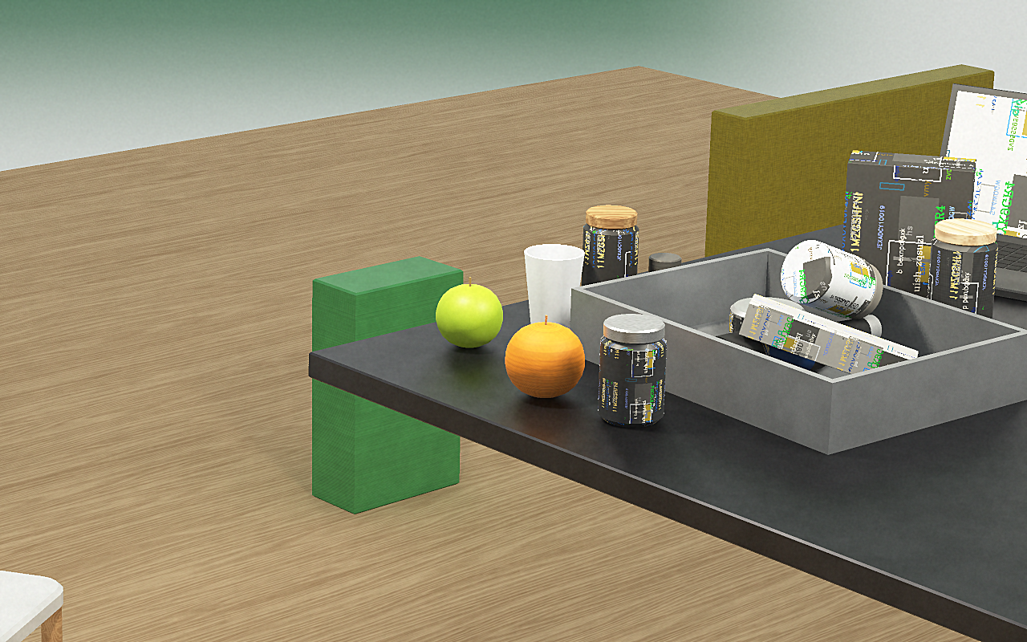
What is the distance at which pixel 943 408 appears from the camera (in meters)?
2.639

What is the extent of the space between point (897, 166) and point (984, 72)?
324.5 centimetres

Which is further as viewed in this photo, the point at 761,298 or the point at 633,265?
the point at 633,265

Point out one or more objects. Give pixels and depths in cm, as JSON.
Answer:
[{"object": "jar", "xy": [831, 280], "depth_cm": 273.9}]

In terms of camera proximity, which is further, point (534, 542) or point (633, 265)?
point (534, 542)

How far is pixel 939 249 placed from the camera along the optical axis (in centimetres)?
281.9

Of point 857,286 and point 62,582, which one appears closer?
point 857,286

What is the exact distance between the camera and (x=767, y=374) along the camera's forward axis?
259.3 cm

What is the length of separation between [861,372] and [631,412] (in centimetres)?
23.5

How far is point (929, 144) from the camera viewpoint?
595.4cm

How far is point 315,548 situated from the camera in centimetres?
475.8

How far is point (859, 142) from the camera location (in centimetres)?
577.5

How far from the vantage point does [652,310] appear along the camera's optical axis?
2.893m

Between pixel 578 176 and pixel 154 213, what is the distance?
130.0cm

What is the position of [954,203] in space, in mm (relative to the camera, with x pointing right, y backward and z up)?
(497, -2891, 132)

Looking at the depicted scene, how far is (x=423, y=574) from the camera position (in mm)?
4653

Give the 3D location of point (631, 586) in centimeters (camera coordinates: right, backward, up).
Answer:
(21.3, -462.3, -47.8)

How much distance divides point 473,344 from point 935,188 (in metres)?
0.552
